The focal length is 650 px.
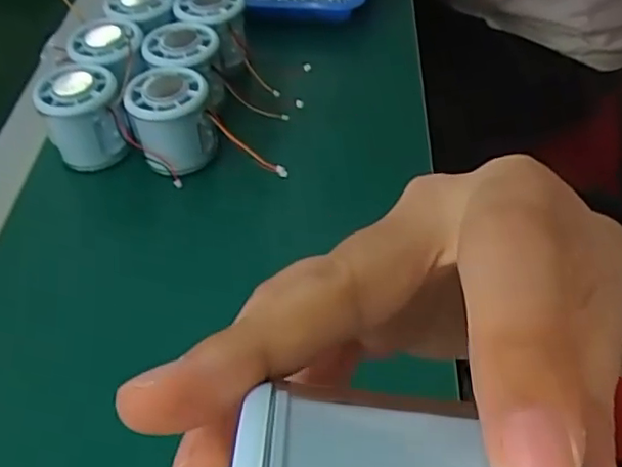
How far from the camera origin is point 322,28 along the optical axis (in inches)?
23.36

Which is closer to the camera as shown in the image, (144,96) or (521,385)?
(521,385)

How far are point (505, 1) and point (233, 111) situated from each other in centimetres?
42.5

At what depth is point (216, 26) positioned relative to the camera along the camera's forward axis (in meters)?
0.522

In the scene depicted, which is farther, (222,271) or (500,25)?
(500,25)

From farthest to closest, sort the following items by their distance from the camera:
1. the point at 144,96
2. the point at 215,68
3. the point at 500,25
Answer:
1. the point at 500,25
2. the point at 215,68
3. the point at 144,96

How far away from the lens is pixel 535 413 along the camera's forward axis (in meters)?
0.099

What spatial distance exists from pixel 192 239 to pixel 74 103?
0.127m

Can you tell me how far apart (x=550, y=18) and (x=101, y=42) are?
51.3cm

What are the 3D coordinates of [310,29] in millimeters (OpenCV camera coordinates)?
(0, -188, 597)

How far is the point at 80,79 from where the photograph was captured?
1.506 ft

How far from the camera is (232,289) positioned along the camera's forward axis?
1.652 ft

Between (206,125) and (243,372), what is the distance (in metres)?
0.366

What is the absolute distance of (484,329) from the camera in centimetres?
10.7

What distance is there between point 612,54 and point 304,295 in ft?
2.586

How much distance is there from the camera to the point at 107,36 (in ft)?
1.633

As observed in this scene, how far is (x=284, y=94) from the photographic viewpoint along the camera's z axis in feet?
1.695

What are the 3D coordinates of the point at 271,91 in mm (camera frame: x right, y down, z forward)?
(-32, -113, 519)

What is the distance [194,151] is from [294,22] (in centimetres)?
20.8

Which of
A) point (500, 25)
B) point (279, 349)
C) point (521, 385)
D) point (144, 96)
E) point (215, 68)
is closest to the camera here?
point (521, 385)

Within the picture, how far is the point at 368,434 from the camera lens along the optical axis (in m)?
0.118

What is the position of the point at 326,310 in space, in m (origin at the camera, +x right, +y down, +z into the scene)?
(0.003, 0.015, 0.129)
